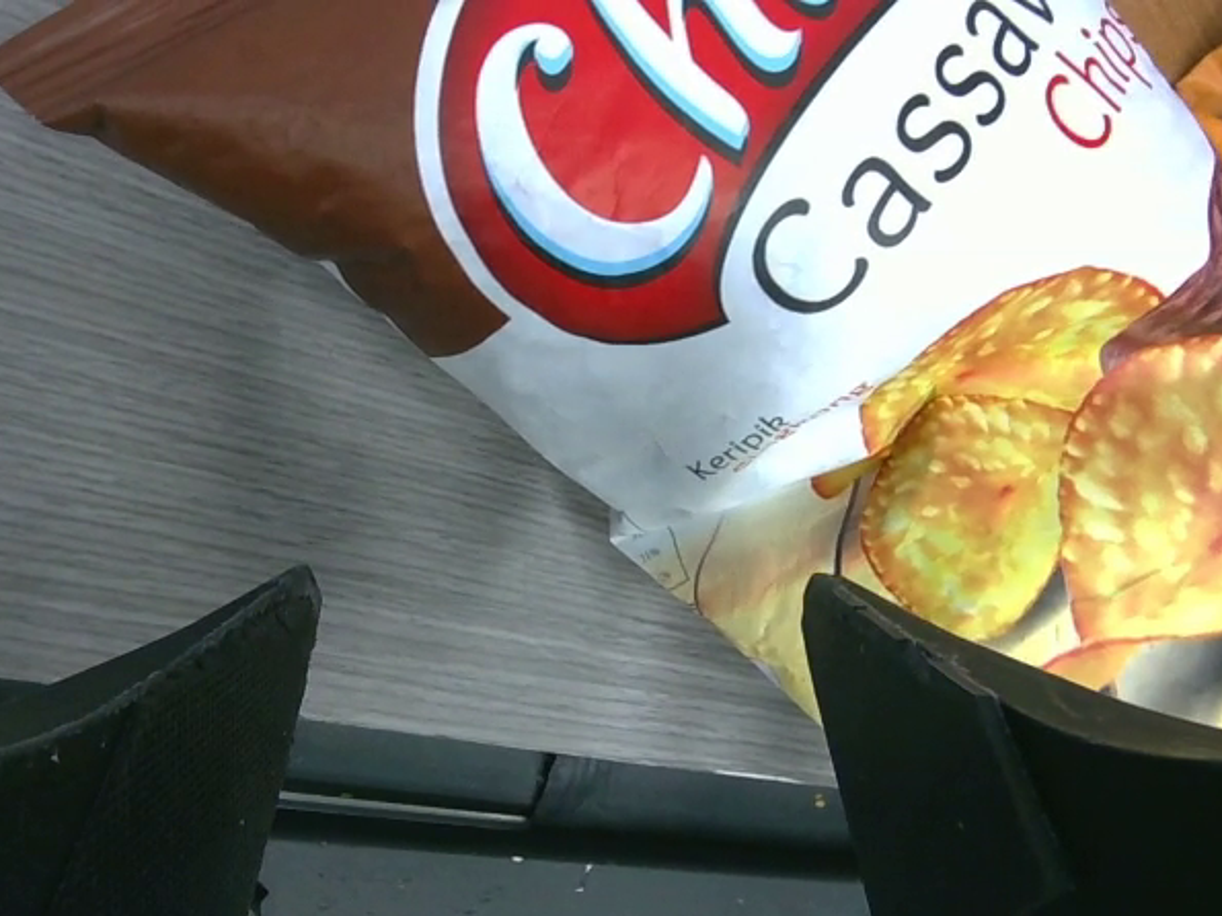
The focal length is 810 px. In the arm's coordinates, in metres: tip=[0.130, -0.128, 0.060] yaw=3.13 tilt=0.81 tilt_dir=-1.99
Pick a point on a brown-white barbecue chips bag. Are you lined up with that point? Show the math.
Brown-white barbecue chips bag: pixel (855, 286)
Going straight down, the gripper lands at: (484, 542)
Offset right in the image ≈ 0.033 m
Offset up in the image ≈ 0.053 m
Image right, in the arm's axes = (cos(yaw), sin(yaw)) = (cos(3.13), sin(3.13)) = (-1.000, 0.012)
Image up, in the arm's axes = (-sin(yaw), cos(yaw)) = (-0.012, -1.000)
Move = offset right × image right + offset up × image up = 0.033 × (-1.000, 0.012) + 0.053 × (-0.012, -1.000) = (-0.034, -0.053) m
Goal = tip + move = (0.130, -0.128) + (-0.034, -0.053) = (0.096, -0.181) m
Distance to move = √((-0.034)² + (-0.053)²) = 0.063 m
Lined up (within 0.02 m)? 0.063 ≥ 0.02, so no
